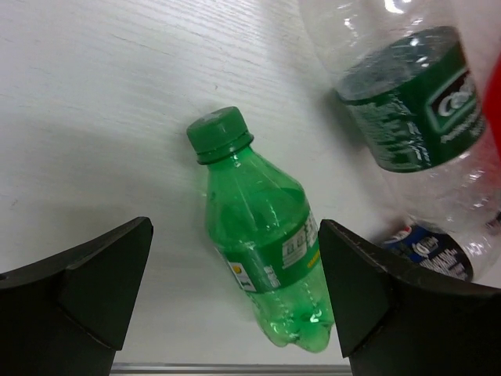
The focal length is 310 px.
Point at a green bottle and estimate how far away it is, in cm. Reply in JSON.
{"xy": [262, 236], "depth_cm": 15.2}
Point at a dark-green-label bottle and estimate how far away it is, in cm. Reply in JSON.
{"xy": [415, 103], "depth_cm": 15.0}
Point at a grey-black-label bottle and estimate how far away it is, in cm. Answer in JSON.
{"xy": [427, 247], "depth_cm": 21.4}
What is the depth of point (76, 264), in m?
0.09
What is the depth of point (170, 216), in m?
0.20
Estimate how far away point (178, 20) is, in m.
0.16
